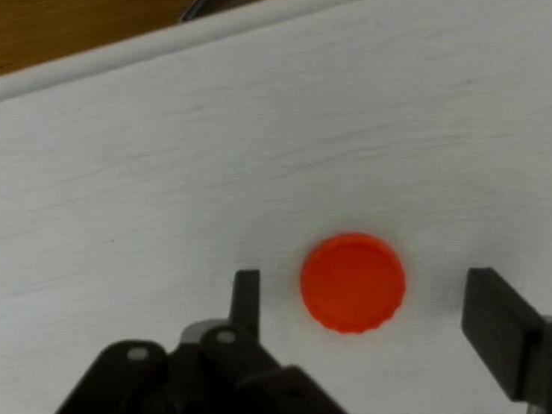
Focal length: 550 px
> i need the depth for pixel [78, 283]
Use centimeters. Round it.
17
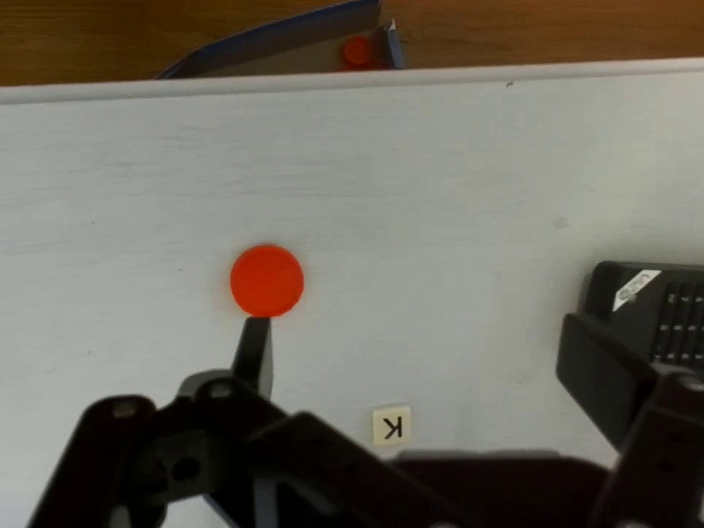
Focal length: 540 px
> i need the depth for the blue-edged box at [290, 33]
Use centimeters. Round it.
63
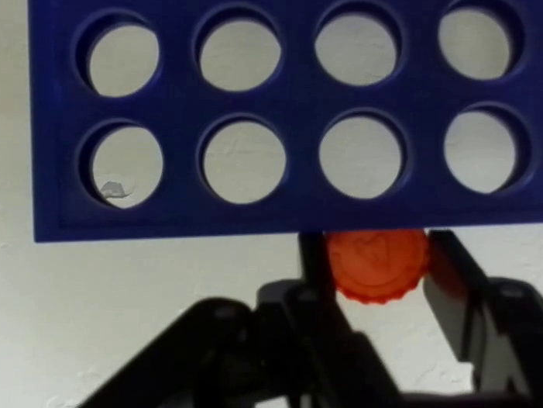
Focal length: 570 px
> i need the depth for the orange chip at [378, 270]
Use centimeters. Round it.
16
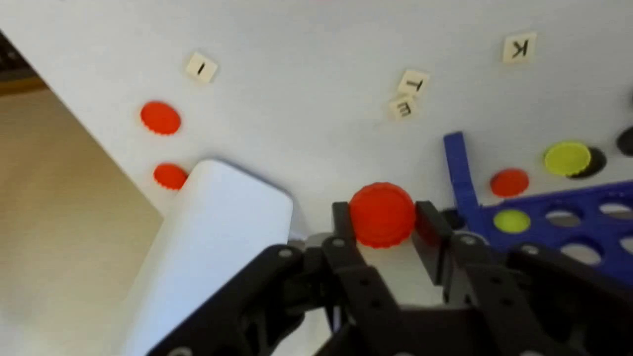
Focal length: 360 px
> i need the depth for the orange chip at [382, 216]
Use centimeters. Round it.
16
